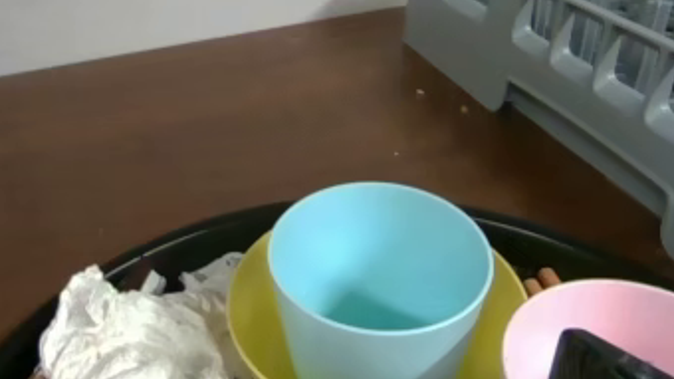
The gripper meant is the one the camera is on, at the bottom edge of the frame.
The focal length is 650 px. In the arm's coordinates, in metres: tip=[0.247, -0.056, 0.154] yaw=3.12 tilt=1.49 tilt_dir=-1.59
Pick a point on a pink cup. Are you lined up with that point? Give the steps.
Pink cup: pixel (645, 318)
Spot straight below the gripper: below the picture
Error right in the picture ≈ 0.122 m
Error up in the picture ≈ 0.082 m
Picture right, in the arm's axes = (cos(yaw), sin(yaw)) = (cos(3.12), sin(3.12)) = (-1.000, 0.022)
Picture up, in the arm's axes = (-sin(yaw), cos(yaw)) = (-0.022, -1.000)
Move = error right × picture right + error up × picture up = 0.122 × (-1.000, 0.022) + 0.082 × (-0.022, -1.000) = (-0.124, -0.079) m
New position = tip + move = (0.247, -0.056) + (-0.124, -0.079) = (0.123, -0.135) m
Distance to move = √((-0.124)² + (-0.079)²) = 0.147 m
Lined up (within 0.02 m)? 0.147 ≥ 0.02, so no
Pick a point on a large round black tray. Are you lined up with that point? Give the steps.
Large round black tray: pixel (530, 247)
Spot straight below the gripper: below the picture
Error right in the picture ≈ 0.139 m
Error up in the picture ≈ 0.193 m
Picture right, in the arm's axes = (cos(yaw), sin(yaw)) = (cos(3.12), sin(3.12)) = (-1.000, 0.022)
Picture up, in the arm's axes = (-sin(yaw), cos(yaw)) = (-0.022, -1.000)
Move = error right × picture right + error up × picture up = 0.139 × (-1.000, 0.022) + 0.193 × (-0.022, -1.000) = (-0.143, -0.190) m
New position = tip + move = (0.247, -0.056) + (-0.143, -0.190) = (0.104, -0.246) m
Distance to move = √((-0.143)² + (-0.190)²) = 0.238 m
Lined up (within 0.02 m)? 0.238 ≥ 0.02, so no
